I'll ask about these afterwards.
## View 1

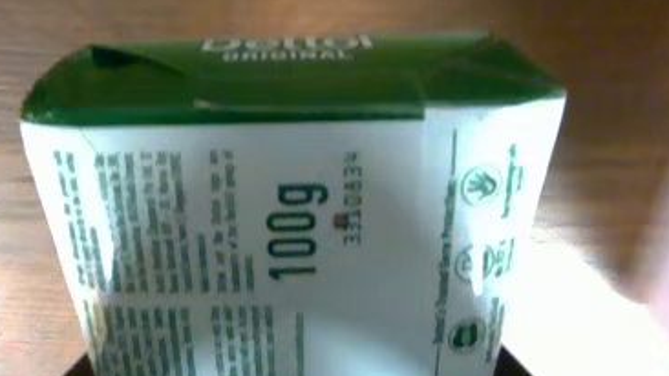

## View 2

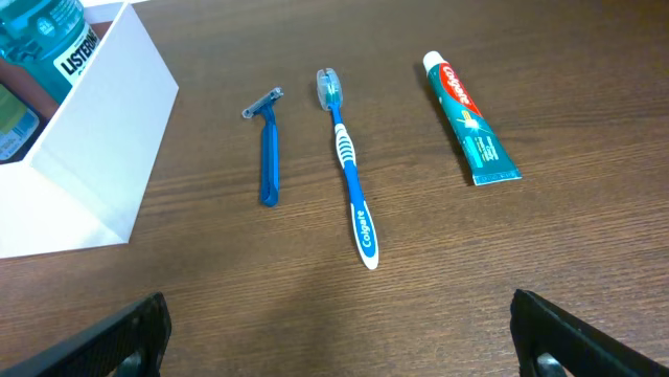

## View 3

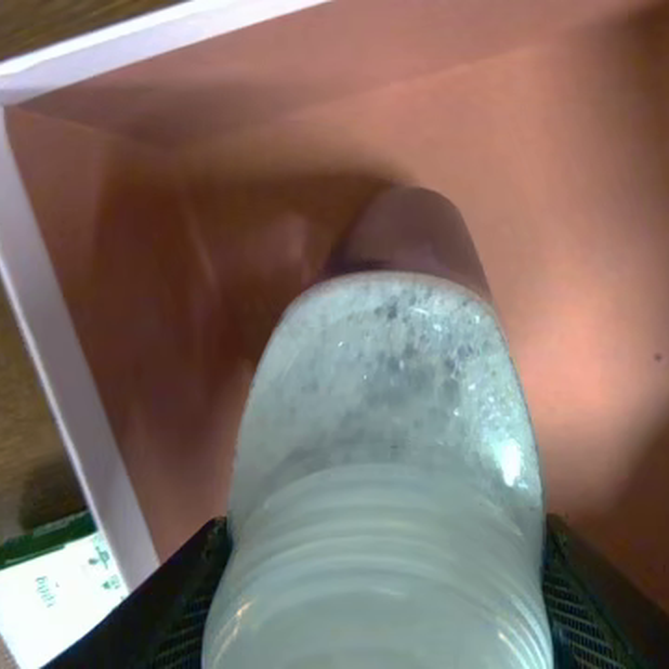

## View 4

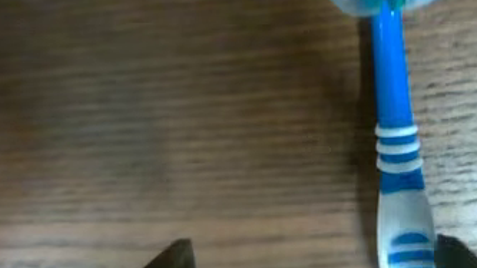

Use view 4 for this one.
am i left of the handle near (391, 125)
Yes
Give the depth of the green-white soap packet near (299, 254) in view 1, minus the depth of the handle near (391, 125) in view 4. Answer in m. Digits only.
-0.037
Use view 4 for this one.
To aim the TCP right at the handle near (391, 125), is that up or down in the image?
up
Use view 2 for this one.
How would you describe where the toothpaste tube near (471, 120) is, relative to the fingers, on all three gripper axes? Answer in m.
right by 0.108, then up by 0.009, then forward by 0.190
